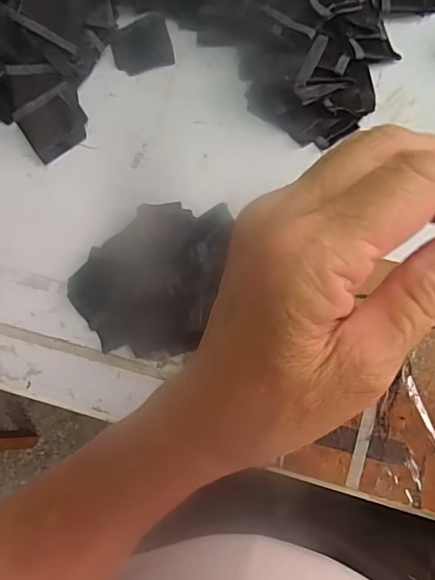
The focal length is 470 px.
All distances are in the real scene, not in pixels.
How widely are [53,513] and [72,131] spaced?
340mm

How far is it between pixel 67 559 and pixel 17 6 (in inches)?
16.02

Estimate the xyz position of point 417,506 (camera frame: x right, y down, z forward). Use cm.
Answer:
(14.6, 15.8, 32.5)

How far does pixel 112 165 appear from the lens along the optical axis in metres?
0.432

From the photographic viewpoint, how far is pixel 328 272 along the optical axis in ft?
0.380

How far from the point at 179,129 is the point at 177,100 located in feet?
0.094

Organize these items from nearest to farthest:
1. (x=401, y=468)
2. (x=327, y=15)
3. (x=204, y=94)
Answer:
1. (x=401, y=468)
2. (x=327, y=15)
3. (x=204, y=94)

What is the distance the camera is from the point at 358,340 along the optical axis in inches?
5.09

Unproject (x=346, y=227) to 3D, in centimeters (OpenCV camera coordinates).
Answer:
(3.1, -1.4, 11.7)

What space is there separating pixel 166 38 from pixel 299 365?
0.422 metres

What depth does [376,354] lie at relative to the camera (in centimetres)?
12.7

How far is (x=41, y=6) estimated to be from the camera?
0.411 m

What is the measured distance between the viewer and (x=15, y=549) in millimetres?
196

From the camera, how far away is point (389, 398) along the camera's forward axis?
347mm

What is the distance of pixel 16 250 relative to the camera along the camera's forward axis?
41.9 centimetres

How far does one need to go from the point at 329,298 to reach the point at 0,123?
0.433m

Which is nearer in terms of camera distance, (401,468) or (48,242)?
(401,468)

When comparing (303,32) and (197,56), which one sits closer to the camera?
(303,32)

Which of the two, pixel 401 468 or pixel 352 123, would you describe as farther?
pixel 352 123

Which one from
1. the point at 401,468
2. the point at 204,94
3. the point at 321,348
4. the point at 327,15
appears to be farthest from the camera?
the point at 204,94

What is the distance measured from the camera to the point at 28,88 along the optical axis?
1.426 feet

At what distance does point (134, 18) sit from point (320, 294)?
44.2 cm

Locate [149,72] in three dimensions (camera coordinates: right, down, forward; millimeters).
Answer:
(-61, -193, 460)
